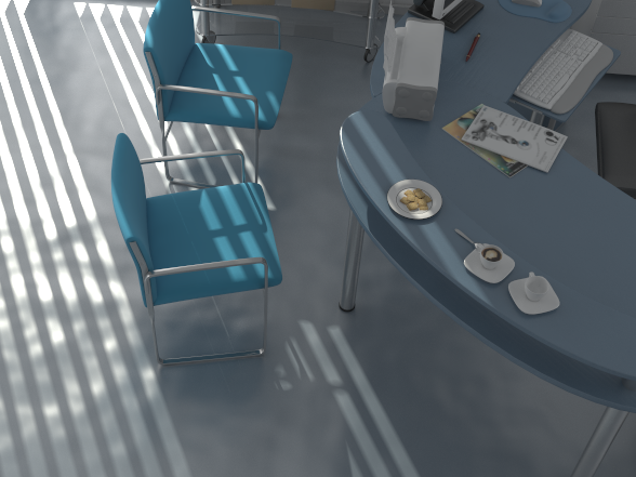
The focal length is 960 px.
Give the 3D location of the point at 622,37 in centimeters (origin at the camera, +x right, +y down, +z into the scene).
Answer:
(139, -92, 446)

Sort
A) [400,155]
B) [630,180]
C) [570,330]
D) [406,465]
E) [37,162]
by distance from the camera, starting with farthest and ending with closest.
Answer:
[37,162]
[630,180]
[406,465]
[400,155]
[570,330]

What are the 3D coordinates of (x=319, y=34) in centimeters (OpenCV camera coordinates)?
(1, -99, 462)

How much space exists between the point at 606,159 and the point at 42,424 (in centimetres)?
227

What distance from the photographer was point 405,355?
357 centimetres

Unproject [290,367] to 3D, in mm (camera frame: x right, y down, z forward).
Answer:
(-102, 469, 3506)

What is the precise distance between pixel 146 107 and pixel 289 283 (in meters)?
1.22

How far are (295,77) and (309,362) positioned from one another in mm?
1622

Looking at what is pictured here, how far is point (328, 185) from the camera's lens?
13.5 feet

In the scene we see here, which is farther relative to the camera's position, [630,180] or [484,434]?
[630,180]

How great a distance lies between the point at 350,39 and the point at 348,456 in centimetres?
215

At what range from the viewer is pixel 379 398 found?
3.44 m

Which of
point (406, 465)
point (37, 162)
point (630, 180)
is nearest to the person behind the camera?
point (406, 465)

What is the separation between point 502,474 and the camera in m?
3.28

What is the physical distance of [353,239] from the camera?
3369mm

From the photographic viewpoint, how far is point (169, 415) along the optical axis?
335 centimetres

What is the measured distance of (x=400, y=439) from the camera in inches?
131

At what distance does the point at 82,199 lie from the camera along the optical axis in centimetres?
400

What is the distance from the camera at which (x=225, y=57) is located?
4023 mm

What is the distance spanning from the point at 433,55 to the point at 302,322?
1103mm

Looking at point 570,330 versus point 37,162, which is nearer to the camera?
point 570,330

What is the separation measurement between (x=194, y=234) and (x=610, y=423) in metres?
1.50

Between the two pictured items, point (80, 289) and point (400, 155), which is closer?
point (400, 155)
